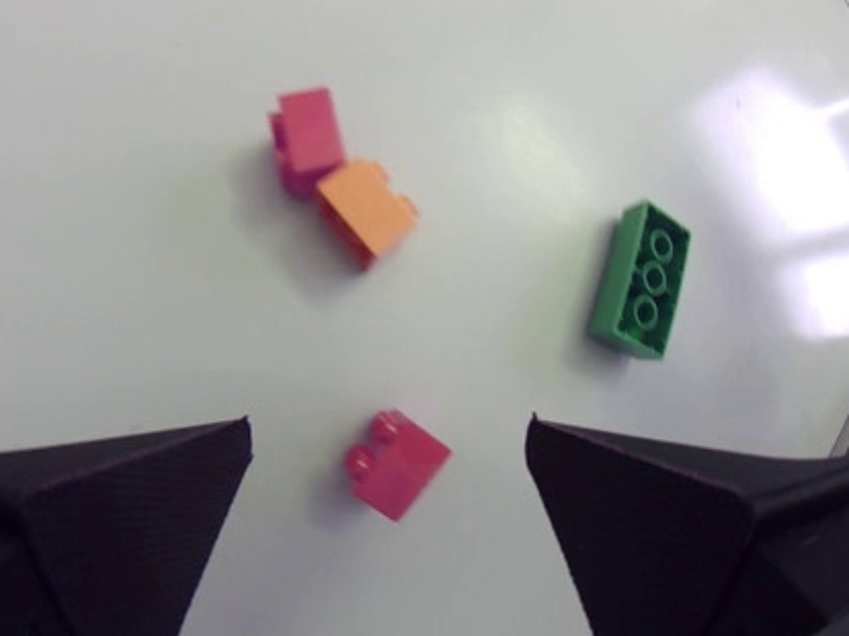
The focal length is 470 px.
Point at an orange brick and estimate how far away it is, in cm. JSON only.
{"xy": [364, 208], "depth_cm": 15.2}
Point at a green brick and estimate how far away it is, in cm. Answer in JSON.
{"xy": [640, 277], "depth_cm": 17.8}
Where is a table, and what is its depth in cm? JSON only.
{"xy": [58, 220], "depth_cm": 16.6}
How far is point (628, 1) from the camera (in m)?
0.22
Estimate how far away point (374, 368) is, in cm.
18.0
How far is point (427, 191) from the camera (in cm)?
18.8
